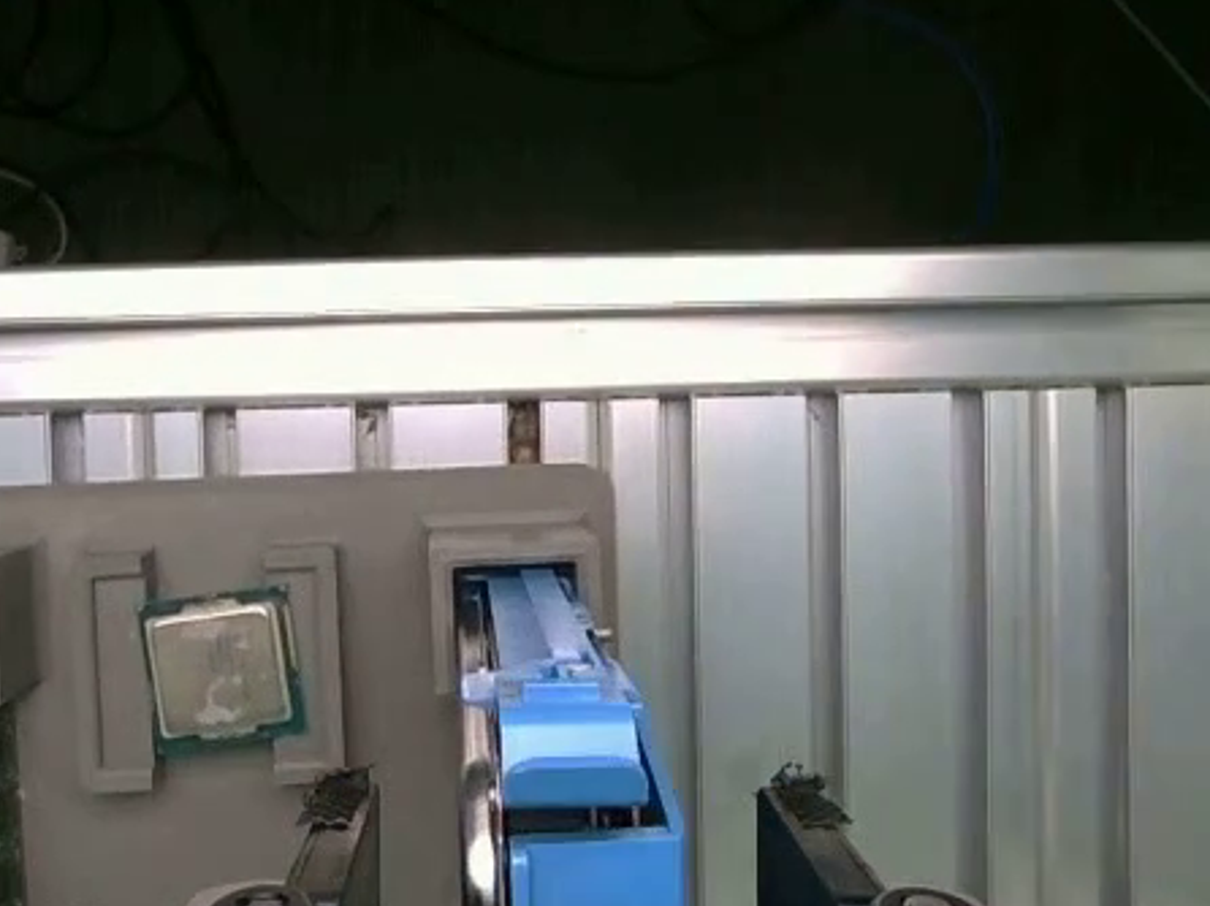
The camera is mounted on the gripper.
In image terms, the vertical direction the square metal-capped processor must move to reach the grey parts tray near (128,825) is down.
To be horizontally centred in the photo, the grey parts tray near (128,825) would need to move right.
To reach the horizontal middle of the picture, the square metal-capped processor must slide right.
